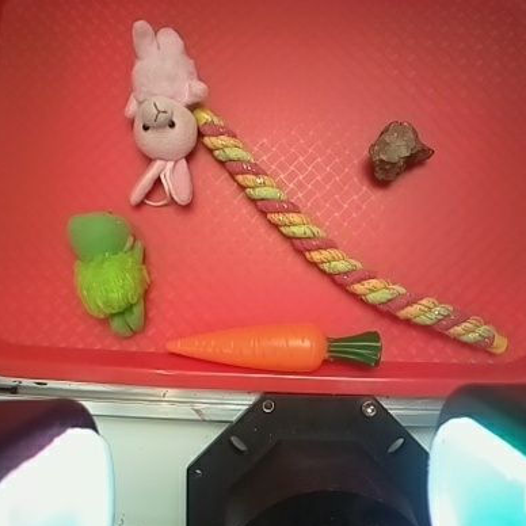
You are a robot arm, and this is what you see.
If the two objects switched spots, which would shift left in the camera's view, the rock or the pink plush bunny? The rock.
In a horizontally flipped copy of this photo, which side of the rock would the green-yellow plush turtle be on: left or right? Right.
A pointer held at the orange carrot should indicate the green-yellow plush turtle. Which way in the image does it aim horizontally, right or left? Left.
If the picture were mirrored vertically, on which side of the orange carrot would the pink plush bunny show up, left or right? Left.
